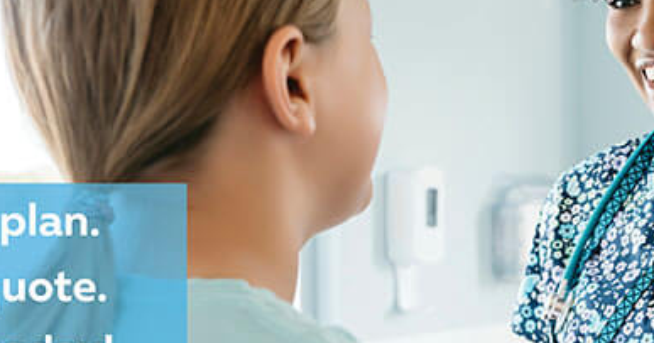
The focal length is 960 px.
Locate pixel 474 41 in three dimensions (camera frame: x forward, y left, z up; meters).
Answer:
(2.67, -0.41, 0.37)

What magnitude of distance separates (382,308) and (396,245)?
162mm

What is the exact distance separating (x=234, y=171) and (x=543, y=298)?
77cm

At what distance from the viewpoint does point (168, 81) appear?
557 millimetres

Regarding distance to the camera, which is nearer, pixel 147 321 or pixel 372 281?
pixel 147 321

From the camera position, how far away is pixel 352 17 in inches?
25.0

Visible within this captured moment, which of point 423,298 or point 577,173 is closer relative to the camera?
point 577,173

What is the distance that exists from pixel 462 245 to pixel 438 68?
1.64 ft

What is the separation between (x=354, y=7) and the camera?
25.1 inches

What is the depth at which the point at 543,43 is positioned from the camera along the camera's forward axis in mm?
2947

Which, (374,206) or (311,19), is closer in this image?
(311,19)

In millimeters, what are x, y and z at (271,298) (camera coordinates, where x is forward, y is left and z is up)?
(523, 30, -68)

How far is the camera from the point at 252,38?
567 mm

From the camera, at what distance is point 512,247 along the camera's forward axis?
276 centimetres

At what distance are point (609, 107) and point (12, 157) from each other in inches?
73.8

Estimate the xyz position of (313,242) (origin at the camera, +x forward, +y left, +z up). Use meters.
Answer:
(2.31, 0.03, -0.17)

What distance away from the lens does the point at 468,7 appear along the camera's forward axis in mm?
2648

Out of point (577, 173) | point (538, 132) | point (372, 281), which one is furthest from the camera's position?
point (538, 132)

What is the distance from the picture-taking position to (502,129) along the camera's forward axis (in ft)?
9.15

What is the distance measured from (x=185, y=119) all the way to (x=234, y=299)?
0.12 m

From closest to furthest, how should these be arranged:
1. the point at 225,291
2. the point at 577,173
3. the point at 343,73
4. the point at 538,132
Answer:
the point at 225,291 → the point at 343,73 → the point at 577,173 → the point at 538,132

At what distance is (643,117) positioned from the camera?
291 cm

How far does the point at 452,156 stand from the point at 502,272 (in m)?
0.41
